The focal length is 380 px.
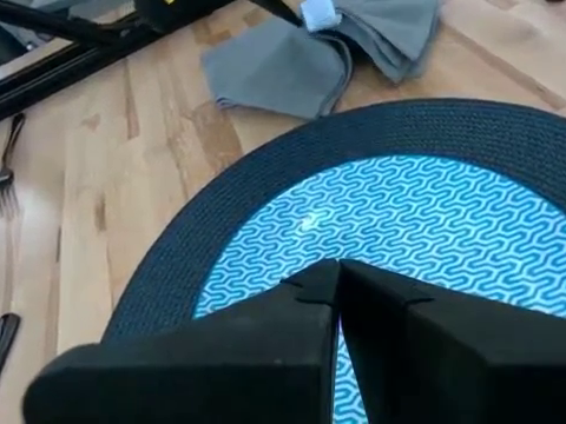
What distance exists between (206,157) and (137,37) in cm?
28.1

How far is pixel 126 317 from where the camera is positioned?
0.267 metres

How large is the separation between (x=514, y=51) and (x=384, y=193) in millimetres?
181

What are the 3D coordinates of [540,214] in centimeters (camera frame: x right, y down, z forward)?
(13.8, 0.2, 19.5)

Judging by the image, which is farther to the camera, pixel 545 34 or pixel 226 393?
pixel 545 34

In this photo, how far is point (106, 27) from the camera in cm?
51.2

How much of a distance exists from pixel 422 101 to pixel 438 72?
0.132 ft

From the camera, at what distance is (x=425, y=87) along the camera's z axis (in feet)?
1.005

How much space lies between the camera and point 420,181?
233 mm

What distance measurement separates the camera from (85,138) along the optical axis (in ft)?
1.420

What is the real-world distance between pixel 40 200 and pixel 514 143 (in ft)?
1.385

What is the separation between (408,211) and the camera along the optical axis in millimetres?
228

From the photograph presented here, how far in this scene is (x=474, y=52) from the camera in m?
0.311

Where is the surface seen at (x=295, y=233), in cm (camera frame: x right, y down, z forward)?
(0.8, 1.4, 24.5)

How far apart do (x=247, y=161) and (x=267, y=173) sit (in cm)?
2.5

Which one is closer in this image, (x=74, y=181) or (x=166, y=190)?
(x=166, y=190)

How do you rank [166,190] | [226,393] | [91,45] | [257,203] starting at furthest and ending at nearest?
[91,45]
[166,190]
[257,203]
[226,393]

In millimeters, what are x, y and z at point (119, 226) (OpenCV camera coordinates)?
(-137, 12, 329)

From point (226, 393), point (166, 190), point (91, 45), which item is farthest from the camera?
point (91, 45)

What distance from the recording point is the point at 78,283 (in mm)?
306

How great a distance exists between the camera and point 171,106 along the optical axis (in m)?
0.414

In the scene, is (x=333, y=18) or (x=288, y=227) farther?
(x=333, y=18)

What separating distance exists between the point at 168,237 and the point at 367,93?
8.00 inches
